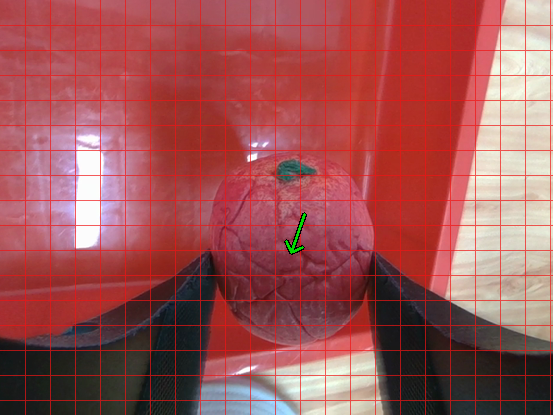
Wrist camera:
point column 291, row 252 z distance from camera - 4.6 inches
